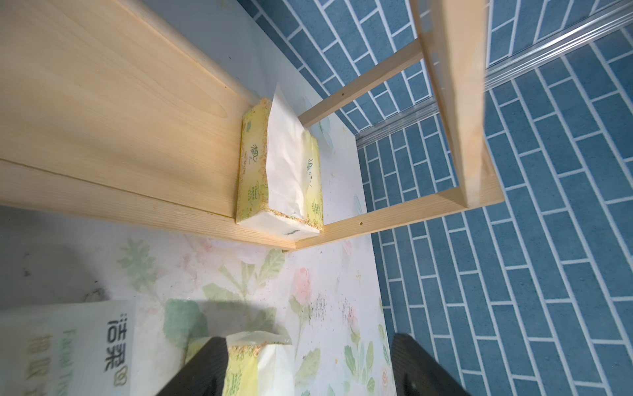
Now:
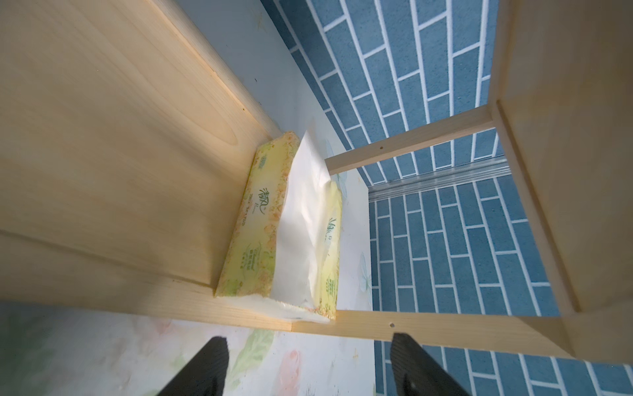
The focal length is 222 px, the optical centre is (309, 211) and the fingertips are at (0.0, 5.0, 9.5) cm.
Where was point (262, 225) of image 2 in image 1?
[256, 169]
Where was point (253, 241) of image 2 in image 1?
[252, 181]
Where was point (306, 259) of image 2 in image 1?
[292, 188]
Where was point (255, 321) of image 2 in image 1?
[267, 241]
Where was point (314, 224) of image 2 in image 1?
[296, 166]
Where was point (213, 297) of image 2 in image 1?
[235, 223]
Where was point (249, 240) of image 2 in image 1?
[250, 181]
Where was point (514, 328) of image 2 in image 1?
[434, 201]
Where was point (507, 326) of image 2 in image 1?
[430, 201]
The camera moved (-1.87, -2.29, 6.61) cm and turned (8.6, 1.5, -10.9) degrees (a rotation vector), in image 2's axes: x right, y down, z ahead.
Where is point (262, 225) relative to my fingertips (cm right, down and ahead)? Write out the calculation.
Match in image 1: (256, 169)
Lens distortion: small, but non-square pixels can throw off triangulation
Estimated depth ≈ 14.7 cm
Right of the camera = (x - centre x) · depth / focal length = (262 - 309) · 14.7 / 222 = -3.1 cm
Down from the camera = (y - centre y) · depth / focal length = (225 - 211) · 14.7 / 222 = 0.9 cm
Offset = (right, down, depth) - fingertips = (-3.1, 0.9, 14.7) - (0.0, 5.0, 9.5) = (-3.1, -4.1, 5.2) cm
Would the fingertips close on that exact spot? no
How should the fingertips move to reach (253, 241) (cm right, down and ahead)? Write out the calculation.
Match in image 1: (252, 181)
Lens distortion: small, but non-square pixels can throw off triangulation
Estimated depth ≈ 14.7 cm
Right of the camera ≈ -3.7 cm
Down from the camera ≈ 1.8 cm
Offset = (right, down, depth) - fingertips = (-3.7, 1.8, 14.7) - (0.0, 5.0, 9.5) = (-3.7, -3.2, 5.2) cm
Would the fingertips close on that exact spot? no
